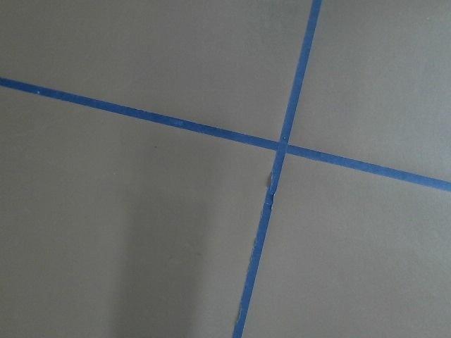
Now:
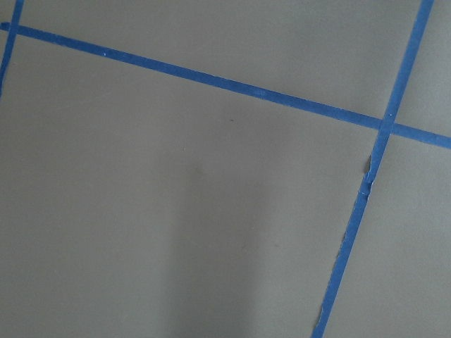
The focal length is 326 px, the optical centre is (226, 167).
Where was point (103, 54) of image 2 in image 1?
[37, 92]
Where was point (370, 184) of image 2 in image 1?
[272, 195]
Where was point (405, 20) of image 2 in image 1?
[290, 62]
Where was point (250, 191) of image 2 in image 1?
[174, 208]
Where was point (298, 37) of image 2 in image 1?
[207, 77]
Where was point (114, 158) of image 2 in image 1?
[48, 185]
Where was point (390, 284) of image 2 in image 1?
[294, 279]
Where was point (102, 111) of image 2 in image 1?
[36, 143]
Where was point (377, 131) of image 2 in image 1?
[275, 151]
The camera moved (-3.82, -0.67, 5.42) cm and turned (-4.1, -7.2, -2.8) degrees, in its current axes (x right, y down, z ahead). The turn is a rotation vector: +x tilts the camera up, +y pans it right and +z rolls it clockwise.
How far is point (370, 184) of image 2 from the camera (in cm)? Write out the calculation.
Match in image 1: (272, 195)
Lens distortion: small
Corrected for the turn = (272, 195) rotated by (4.1, 7.2, 2.8) degrees = (314, 175)
Shift in x = 314 - 370 = -56 px
Pixels from centre = 314 - 226 = 88 px
Depth = (focal length * move right - pixels from centre * move ahead) / shift = (326 * (-3.82) - 88 * 5.42) / (-56) = (-1245.32 - 476.96) / (-56) = -1722.28 / (-56) = 30.8 cm
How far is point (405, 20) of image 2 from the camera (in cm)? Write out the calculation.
Match in image 1: (290, 62)
Lens distortion: small
Corrected for the turn = (290, 62) rotated by (4.1, 7.2, 2.8) degrees = (342, 36)
Shift in x = 342 - 405 = -63 px
Pixels from centre = 342 - 226 = 116 px
Depth = (focal length * move right - pixels from centre * move ahead) / shift = (326 * (-3.82) - 116 * 5.42) / (-63) = (-1245.32 - 628.72) / (-63) = -1874.04 / (-63) = 29.7 cm
